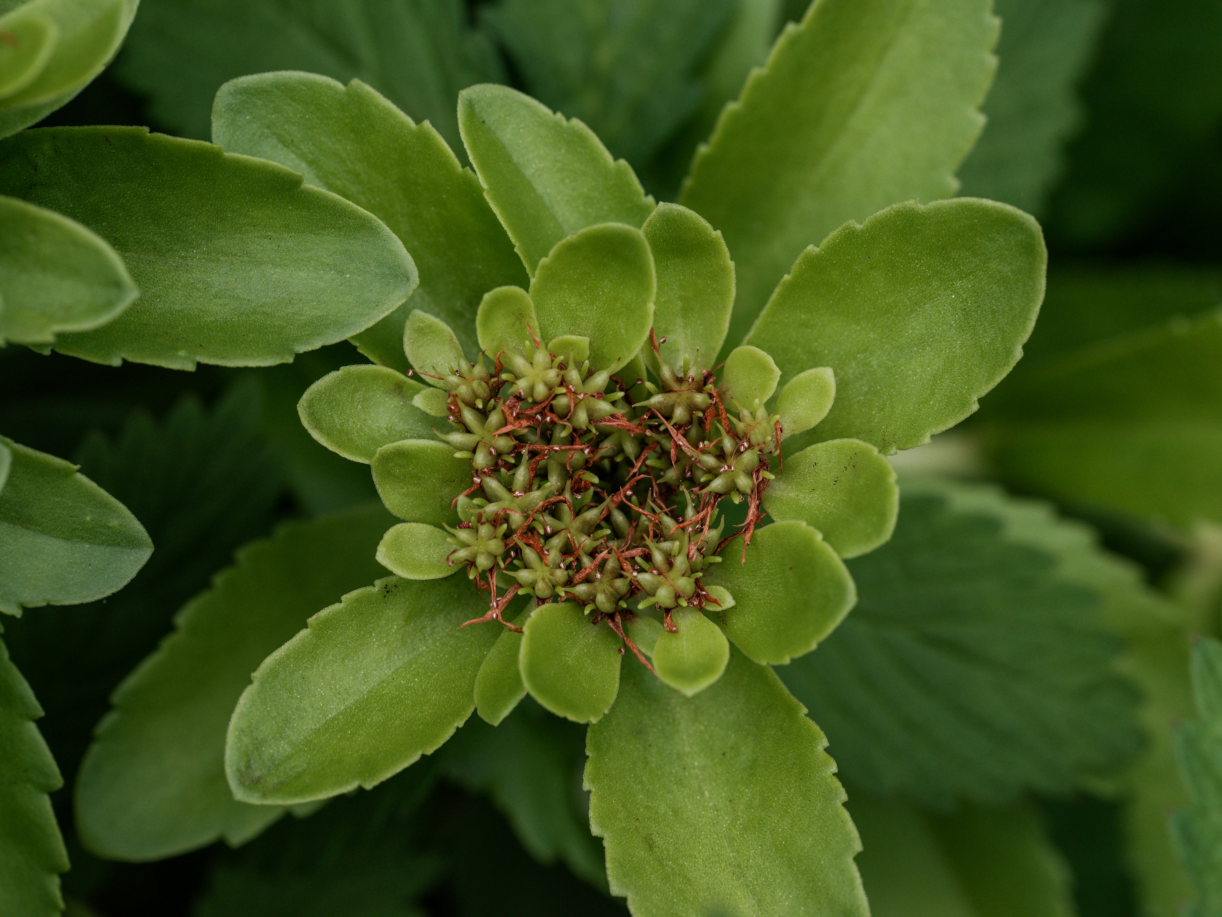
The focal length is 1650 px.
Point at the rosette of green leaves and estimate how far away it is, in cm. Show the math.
Pixel: (611, 284)
Edges: (611, 883), (825, 3)
Apparent size = √((825 - 611)² + (883 - 3)²) = 906 px
True size ≈ 9.7 cm
Depth = focal length · true size / apparent size = 1650 · 9.7 / 906 = 17.7 cm
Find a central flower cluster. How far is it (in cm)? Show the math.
Pixel: (599, 481)
Edges: (438, 434), (760, 495)
Apparent size = √((760 - 438)² + (495 - 434)²) = 328 px
True size ≈ 3.5 cm
Depth = focal length · true size / apparent size = 1650 · 3.5 / 328 = 17.6 cm
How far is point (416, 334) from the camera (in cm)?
17.8
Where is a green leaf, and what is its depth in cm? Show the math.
Pixel: (973, 657)
Edges: (867, 789), (1076, 525)
Apparent size = √((1076 - 867)² + (789 - 525)²) = 337 px
True size ≈ 4.9 cm
Depth = focal length · true size / apparent size = 1650 · 4.9 / 337 = 24.0 cm
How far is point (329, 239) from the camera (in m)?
0.173
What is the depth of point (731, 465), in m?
0.177
